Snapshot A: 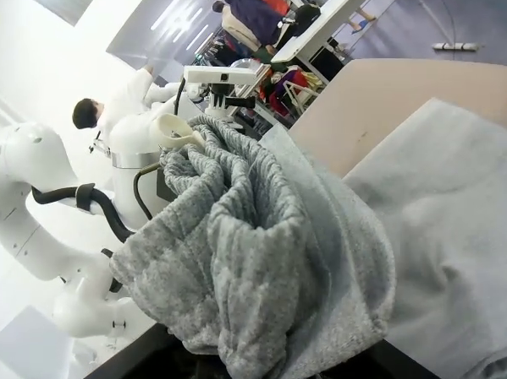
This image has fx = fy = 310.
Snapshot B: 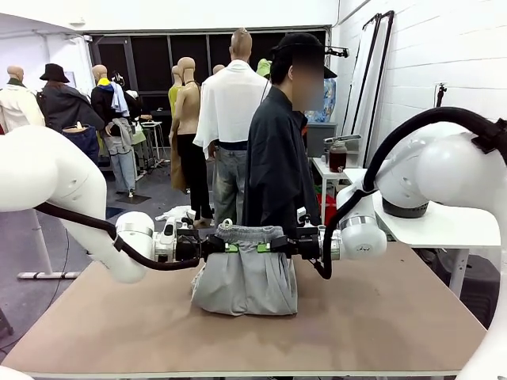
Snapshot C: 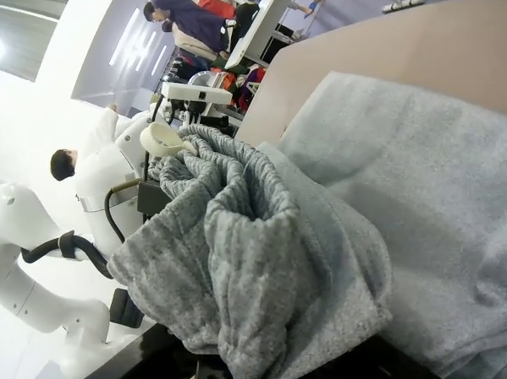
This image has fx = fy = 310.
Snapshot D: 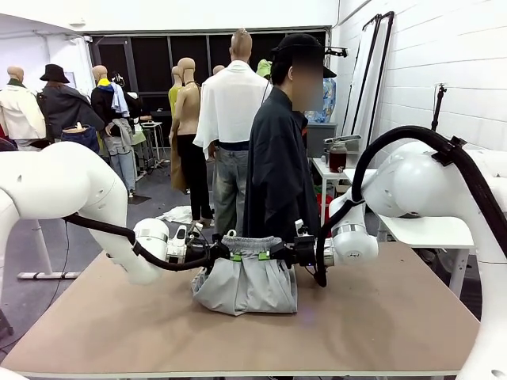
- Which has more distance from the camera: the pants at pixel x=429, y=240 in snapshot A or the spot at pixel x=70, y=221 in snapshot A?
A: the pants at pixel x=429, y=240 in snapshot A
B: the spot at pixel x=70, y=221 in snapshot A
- B
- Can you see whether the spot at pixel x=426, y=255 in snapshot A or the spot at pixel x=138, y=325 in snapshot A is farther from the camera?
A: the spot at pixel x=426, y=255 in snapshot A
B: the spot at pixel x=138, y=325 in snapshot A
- B
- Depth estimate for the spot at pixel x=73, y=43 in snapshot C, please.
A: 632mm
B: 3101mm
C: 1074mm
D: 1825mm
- B
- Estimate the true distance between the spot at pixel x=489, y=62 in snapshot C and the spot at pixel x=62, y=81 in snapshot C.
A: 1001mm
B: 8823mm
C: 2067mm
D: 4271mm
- D
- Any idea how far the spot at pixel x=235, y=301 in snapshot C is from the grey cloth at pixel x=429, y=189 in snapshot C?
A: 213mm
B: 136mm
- B
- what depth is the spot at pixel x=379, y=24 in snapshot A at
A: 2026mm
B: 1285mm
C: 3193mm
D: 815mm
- C
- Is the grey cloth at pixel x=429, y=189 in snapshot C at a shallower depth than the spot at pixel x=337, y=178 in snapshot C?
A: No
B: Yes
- B
